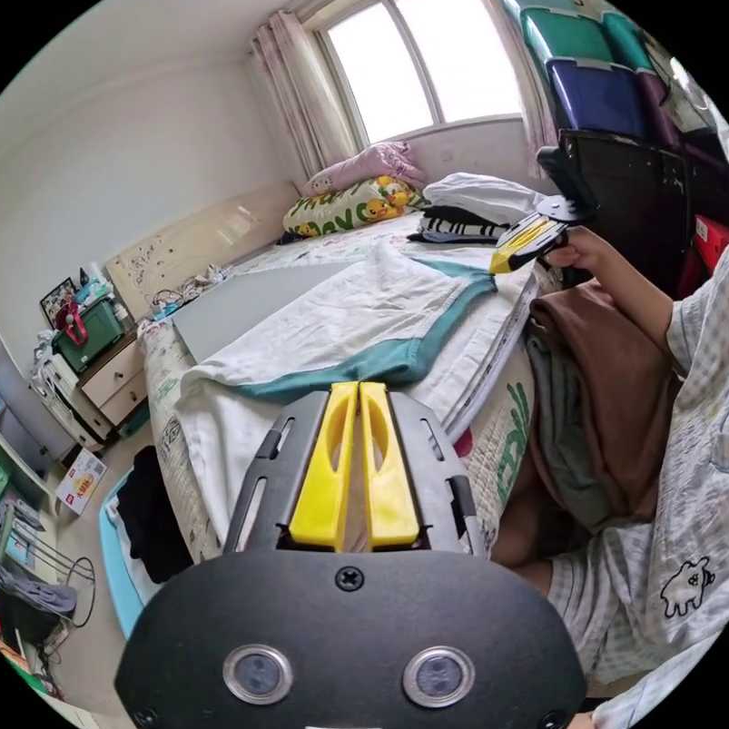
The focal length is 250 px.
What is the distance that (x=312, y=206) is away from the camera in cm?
205.0

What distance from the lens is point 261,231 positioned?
2.670m

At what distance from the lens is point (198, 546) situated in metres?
0.196

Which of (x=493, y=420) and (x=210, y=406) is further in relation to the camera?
(x=210, y=406)

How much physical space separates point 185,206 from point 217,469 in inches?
118.81

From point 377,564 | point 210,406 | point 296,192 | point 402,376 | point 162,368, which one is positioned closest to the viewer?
point 377,564

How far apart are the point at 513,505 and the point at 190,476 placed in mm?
648

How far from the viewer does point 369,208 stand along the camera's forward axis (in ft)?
5.525

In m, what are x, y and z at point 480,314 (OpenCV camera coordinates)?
(0.171, -0.074, 0.350)

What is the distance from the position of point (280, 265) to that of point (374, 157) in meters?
1.196

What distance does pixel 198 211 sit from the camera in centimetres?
208.7

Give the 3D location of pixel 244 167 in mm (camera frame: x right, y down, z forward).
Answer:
(-1411, -2399, 2330)

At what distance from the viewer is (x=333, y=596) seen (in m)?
0.040

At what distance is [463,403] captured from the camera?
24.5cm

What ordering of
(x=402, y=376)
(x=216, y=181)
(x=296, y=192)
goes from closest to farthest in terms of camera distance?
(x=402, y=376), (x=216, y=181), (x=296, y=192)

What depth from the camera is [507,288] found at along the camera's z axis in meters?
0.406

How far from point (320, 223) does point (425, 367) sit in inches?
85.30

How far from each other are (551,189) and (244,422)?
2374 mm

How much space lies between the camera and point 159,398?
51.4 centimetres

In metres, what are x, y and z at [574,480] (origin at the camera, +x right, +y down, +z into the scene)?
(0.450, 0.239, 0.397)

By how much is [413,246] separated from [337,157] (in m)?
2.305

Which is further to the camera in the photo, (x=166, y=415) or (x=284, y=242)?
(x=284, y=242)
